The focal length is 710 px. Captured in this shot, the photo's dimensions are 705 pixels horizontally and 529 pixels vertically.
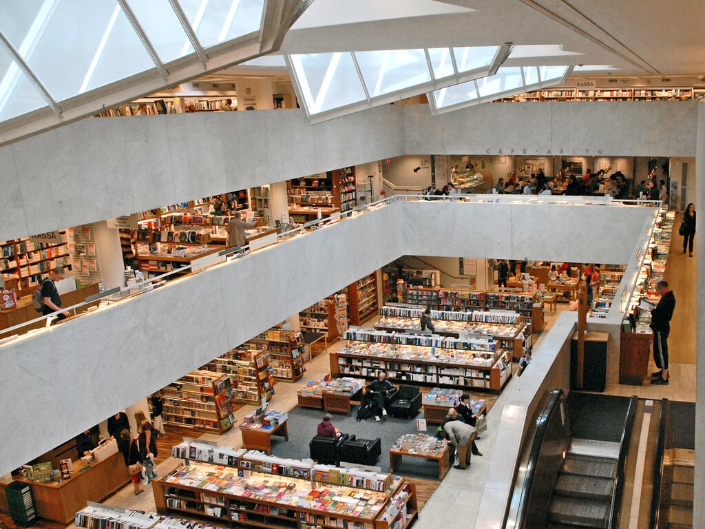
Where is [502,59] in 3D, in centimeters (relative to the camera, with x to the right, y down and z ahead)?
(231, -316, 1088)

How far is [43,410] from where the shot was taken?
30.3 ft

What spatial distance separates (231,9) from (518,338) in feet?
40.3

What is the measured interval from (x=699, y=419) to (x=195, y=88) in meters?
17.6

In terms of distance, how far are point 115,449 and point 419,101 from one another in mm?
15339

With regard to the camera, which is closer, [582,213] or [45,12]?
[45,12]

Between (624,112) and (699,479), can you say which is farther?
(624,112)

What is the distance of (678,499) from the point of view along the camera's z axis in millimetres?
5980

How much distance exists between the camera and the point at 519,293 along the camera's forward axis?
774 inches

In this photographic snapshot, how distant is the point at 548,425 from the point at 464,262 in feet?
52.3

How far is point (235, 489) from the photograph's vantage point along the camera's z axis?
449 inches

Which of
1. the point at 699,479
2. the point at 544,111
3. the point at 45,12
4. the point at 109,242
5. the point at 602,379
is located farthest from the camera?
the point at 544,111

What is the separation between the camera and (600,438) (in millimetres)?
7848

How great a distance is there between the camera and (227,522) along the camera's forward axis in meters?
11.7

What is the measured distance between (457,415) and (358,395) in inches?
117

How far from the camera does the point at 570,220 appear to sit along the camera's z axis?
1809 cm

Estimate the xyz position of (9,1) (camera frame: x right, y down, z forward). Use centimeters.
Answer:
(-285, -219, 587)

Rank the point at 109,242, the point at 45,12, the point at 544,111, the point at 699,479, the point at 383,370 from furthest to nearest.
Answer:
the point at 544,111
the point at 383,370
the point at 109,242
the point at 45,12
the point at 699,479

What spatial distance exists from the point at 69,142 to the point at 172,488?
5938 mm

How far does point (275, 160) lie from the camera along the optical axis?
48.9 feet

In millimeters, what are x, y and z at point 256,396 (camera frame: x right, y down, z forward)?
(-2155, 2959, 15836)

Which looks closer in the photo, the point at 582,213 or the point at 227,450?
the point at 227,450

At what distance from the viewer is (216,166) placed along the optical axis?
43.0ft
